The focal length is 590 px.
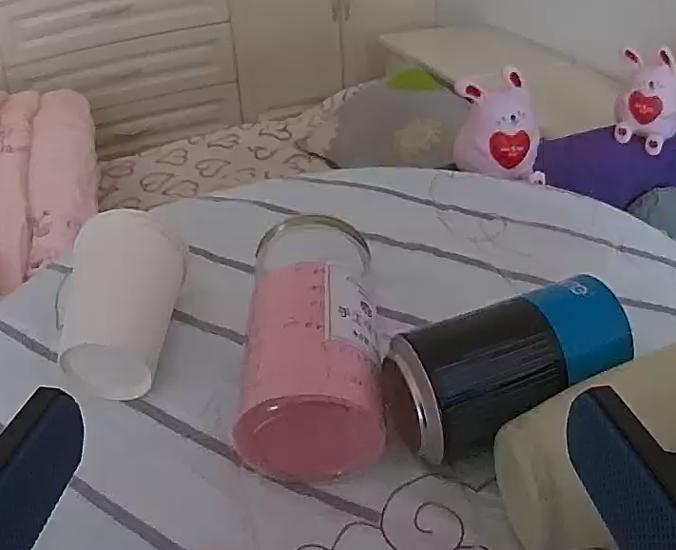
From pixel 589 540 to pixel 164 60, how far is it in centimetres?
193.9

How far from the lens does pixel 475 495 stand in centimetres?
25.3

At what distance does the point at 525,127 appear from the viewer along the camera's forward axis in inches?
27.70

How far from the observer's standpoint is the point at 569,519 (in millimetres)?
198

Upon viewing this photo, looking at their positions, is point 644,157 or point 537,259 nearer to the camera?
point 537,259

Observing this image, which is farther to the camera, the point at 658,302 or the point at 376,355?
the point at 658,302

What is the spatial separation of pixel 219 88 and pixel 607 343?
1903 mm

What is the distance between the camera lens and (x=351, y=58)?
6.794 feet

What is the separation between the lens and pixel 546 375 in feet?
0.81

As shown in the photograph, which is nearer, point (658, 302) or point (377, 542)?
point (377, 542)

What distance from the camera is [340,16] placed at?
1.96 m

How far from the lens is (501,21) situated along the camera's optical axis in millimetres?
1732

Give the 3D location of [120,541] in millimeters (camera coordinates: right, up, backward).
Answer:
(-98, -124, -235)

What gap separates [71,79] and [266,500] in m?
1.86

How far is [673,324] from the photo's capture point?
32.5cm

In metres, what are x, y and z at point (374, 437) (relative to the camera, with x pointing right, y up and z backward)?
(0.016, -0.070, -0.246)

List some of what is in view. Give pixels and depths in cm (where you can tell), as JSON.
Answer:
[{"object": "white cup", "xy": [120, 311], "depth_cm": 29.2}, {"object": "pink clear cup", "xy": [310, 358]}, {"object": "pale yellow-green cup", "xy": [666, 424], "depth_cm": 19.7}]

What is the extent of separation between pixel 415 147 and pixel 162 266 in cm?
94.0
